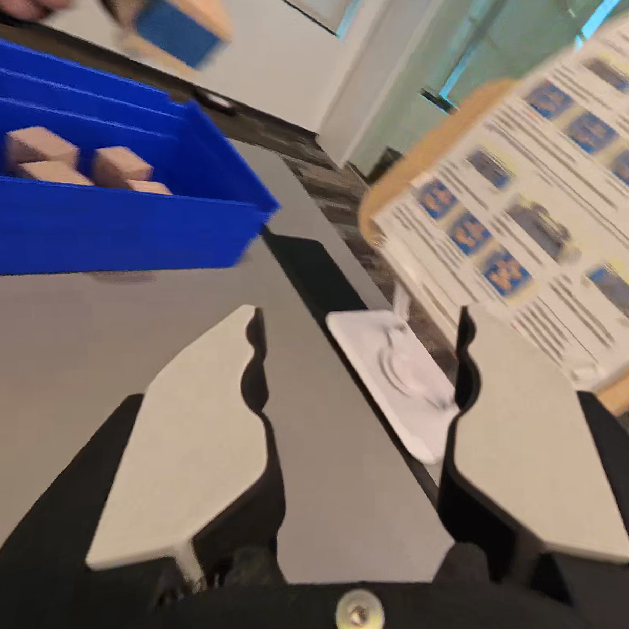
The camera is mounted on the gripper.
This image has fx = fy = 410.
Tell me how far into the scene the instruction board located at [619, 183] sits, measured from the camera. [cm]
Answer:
approximately 34.8 centimeters
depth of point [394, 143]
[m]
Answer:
approximately 4.084 meters
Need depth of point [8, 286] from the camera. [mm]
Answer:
approximately 368 millimeters
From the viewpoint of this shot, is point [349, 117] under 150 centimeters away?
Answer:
no
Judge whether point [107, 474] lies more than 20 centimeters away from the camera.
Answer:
no
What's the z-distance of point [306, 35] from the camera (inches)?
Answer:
approximately 119.3 inches
